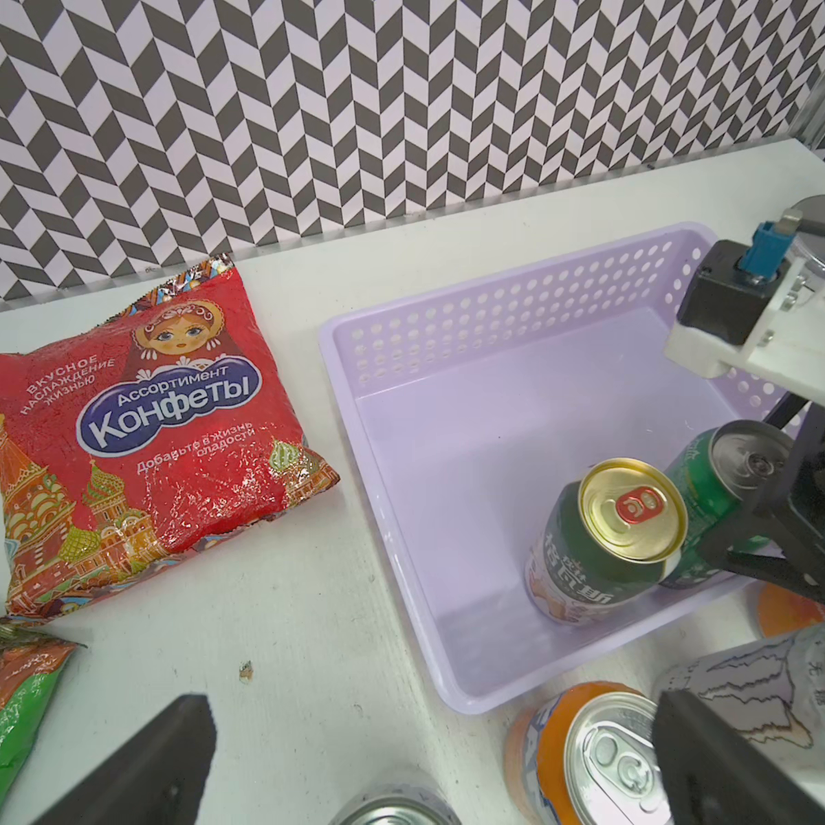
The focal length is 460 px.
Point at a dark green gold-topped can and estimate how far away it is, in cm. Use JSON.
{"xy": [611, 544], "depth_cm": 23.7}
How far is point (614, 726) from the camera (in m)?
0.19
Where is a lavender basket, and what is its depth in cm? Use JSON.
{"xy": [498, 300], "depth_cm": 38.4}
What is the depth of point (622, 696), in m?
0.20
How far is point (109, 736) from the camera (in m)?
0.28
